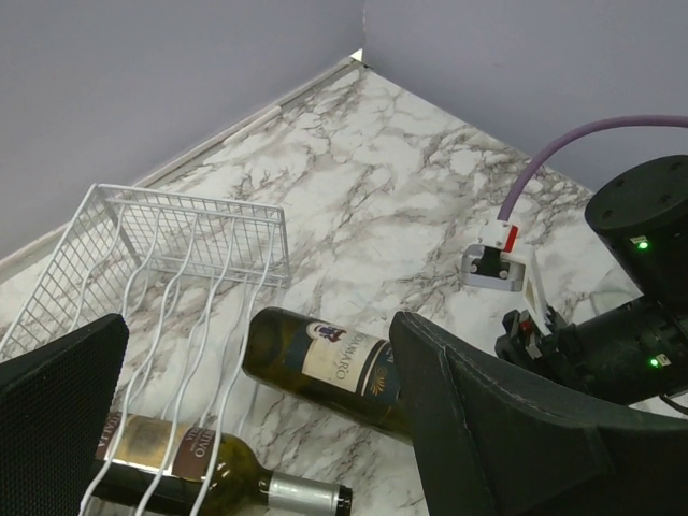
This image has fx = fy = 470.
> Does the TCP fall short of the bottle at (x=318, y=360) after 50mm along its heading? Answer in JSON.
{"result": true}
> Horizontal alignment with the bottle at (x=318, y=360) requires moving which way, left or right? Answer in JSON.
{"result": "right"}
